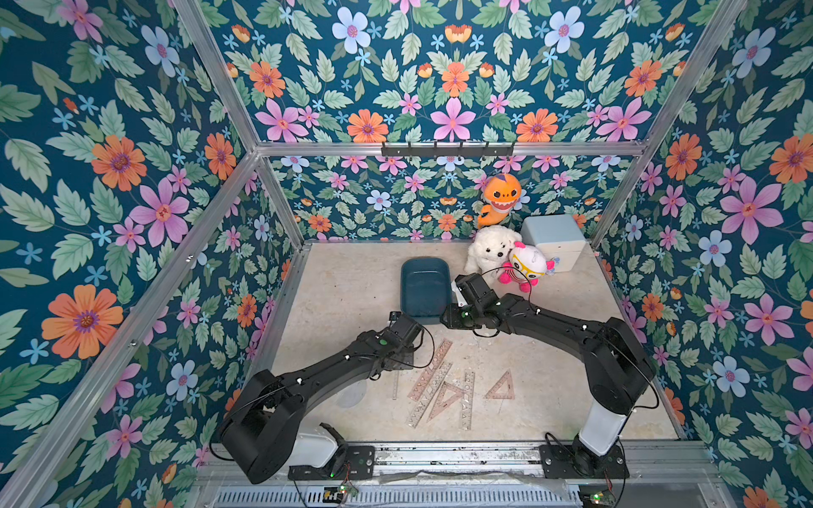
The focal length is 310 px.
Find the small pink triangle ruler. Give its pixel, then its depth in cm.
(493, 394), 86.1 cm
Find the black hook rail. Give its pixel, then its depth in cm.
(410, 150), 93.5 cm
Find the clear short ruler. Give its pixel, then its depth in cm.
(467, 401), 84.7 cm
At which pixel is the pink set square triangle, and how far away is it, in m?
(439, 405), 0.841 m
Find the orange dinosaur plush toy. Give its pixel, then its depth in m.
(502, 192), 0.980 m
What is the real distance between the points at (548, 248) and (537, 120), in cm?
39.1
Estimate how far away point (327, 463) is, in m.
0.631
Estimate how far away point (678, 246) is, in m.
0.862
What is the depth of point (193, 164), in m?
0.738
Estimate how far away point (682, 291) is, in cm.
85.5
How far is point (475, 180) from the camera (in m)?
1.070
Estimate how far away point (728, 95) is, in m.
0.716
